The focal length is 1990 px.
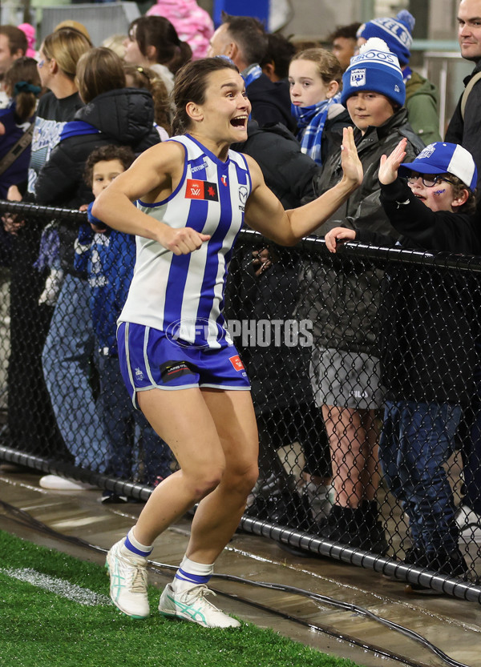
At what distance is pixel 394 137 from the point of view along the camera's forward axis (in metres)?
8.73

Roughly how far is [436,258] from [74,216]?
3219 mm

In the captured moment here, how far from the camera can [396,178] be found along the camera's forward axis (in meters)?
7.39

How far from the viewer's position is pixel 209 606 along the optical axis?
7332 mm

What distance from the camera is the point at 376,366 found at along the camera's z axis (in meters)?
8.41

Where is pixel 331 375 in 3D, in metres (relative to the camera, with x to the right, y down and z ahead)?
(0.40, 0.18, 8.77)

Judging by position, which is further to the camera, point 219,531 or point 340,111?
point 340,111

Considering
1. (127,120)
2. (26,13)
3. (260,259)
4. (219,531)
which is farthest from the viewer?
(26,13)

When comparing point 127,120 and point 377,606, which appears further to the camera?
point 127,120

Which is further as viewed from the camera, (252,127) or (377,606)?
(252,127)

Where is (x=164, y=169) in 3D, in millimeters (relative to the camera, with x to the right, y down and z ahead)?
(-261, -566, 6855)

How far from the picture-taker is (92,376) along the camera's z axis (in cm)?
1119

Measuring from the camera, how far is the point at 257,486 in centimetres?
974

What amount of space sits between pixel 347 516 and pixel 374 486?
0.23 meters

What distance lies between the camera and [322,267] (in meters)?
8.55

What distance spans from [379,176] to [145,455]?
336cm

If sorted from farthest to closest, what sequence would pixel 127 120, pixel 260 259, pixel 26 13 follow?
pixel 26 13, pixel 127 120, pixel 260 259

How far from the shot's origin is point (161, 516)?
7.12m

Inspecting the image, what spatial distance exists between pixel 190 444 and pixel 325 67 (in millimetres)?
4298

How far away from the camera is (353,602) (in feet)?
26.3

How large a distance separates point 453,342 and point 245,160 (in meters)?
1.11

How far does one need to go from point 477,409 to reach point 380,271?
82cm

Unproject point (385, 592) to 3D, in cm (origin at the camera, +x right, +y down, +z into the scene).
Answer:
(60, 108, 828)
